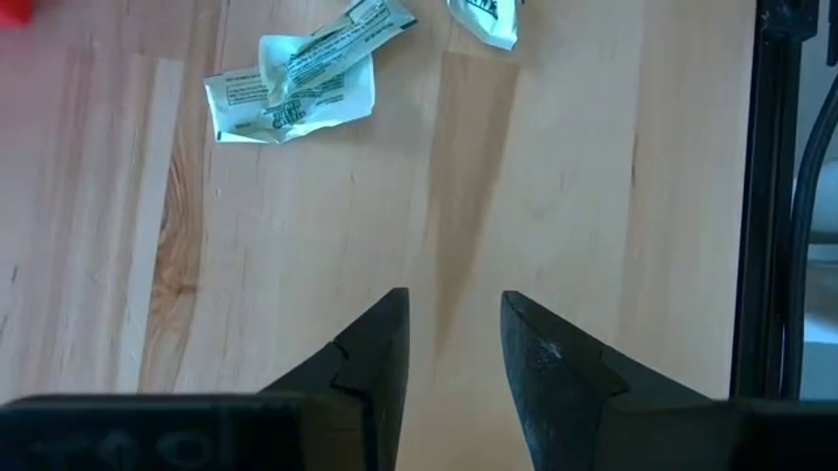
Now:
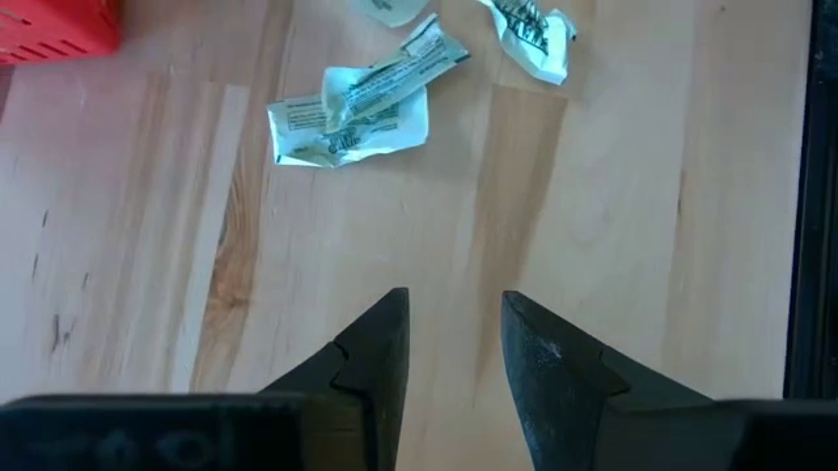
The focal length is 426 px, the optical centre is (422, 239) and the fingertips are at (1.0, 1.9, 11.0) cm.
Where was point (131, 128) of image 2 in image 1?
[54, 109]
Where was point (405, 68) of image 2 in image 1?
[348, 36]
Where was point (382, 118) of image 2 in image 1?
[327, 90]
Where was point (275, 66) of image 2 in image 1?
[211, 36]
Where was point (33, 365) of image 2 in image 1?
out of view
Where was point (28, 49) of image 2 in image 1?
out of view
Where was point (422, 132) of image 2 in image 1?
[368, 103]
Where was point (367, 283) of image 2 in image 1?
[322, 261]
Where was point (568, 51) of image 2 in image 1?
[518, 14]
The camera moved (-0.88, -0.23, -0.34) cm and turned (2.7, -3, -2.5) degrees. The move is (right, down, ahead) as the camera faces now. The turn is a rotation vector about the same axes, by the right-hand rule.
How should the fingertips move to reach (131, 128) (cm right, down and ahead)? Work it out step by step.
In image 1: (54, 109)
Lens distortion: small
Without the rotation = (54, 109) rotated by (-2.7, 3, 2.5) degrees = (101, 121)
Shift in x = 101 - 131 = -30 px
Pixels from centre = 101 - 422 = -321 px
Depth = (focal length · move right - pixels from centre · move ahead) / shift = (426 · (-0.88) - (-321) · (-0.34)) / (-30) = (-374.88 - 109.14) / (-30) = -484.02 / (-30) = 16.1 cm
Right of the camera ≈ -11.2 cm
Down from the camera ≈ -4.2 cm
Offset = (right, down, depth) - fingertips = (-11.2, -4.2, 16.1) - (1.0, 1.9, 11.0) = (-12.2, -6.1, 5.1) cm
Between the fingers? no
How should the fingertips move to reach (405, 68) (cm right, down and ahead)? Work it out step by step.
In image 1: (348, 36)
Lens distortion: small
Without the rotation = (348, 36) rotated by (-2.7, 3, 2.5) degrees = (380, 59)
Shift in x = 380 - 405 = -25 px
Pixels from centre = 380 - 422 = -42 px
Depth = (focal length · move right - pixels from centre · move ahead) / shift = (426 · (-0.88) - (-42) · (-0.34)) / (-25) = (-374.88 - 14.28) / (-25) = -389.16 / (-25) = 15.6 cm
Right of the camera = (x - centre x) · depth / focal length = (405 - 422) · 15.6 / 426 = -0.6 cm
Down from the camera = (y - centre y) · depth / focal length = (68 - 239) · 15.6 / 426 = -6.3 cm
Offset = (right, down, depth) - fingertips = (-0.6, -6.3, 15.6) - (1.0, 1.9, 11.0) = (-1.6, -8.2, 4.6) cm
Between the fingers? no
